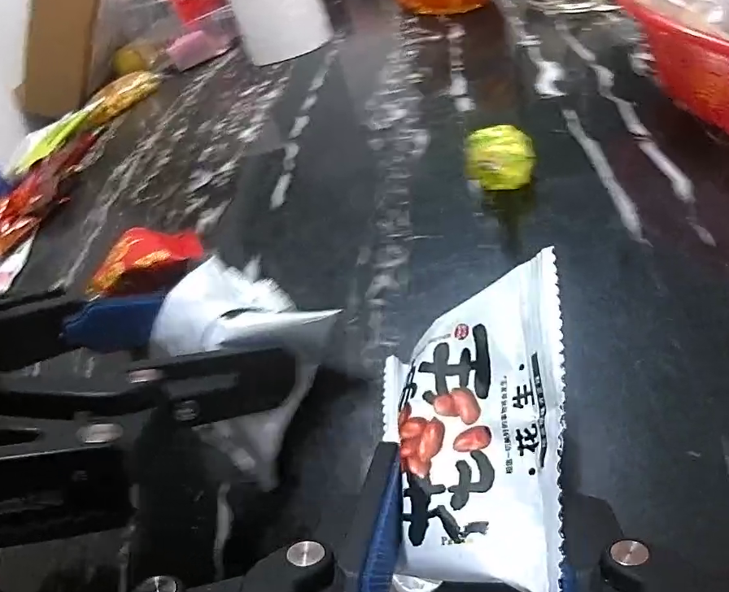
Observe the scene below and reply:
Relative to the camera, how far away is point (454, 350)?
0.114 meters

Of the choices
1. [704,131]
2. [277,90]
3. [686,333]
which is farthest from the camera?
[277,90]

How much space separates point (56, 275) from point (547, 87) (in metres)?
0.316

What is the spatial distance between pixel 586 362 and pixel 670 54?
0.152 m

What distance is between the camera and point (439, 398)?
110mm

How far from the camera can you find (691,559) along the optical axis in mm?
89

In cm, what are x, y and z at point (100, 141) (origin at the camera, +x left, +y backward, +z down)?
(26.9, -43.6, -15.3)

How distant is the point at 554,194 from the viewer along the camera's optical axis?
0.186 m

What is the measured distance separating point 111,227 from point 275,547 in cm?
24.2

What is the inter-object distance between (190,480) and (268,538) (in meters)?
0.038

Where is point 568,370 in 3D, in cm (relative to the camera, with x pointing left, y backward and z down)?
(-5.8, -13.5, 2.1)

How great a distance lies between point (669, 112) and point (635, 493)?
0.194m

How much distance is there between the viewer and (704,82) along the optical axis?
0.546 ft

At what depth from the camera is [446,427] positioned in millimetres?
104

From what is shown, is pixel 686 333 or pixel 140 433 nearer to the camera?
pixel 140 433

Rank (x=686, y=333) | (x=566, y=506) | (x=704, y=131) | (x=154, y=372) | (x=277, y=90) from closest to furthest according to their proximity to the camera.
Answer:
1. (x=566, y=506)
2. (x=154, y=372)
3. (x=686, y=333)
4. (x=704, y=131)
5. (x=277, y=90)

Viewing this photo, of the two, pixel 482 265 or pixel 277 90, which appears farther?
pixel 277 90

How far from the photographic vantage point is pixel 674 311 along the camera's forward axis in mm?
135

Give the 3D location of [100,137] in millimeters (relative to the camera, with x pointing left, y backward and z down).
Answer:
(276, -446, -160)

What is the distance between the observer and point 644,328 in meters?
0.135

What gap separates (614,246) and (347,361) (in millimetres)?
101

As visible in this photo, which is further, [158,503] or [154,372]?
[158,503]

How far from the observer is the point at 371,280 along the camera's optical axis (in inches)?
7.22
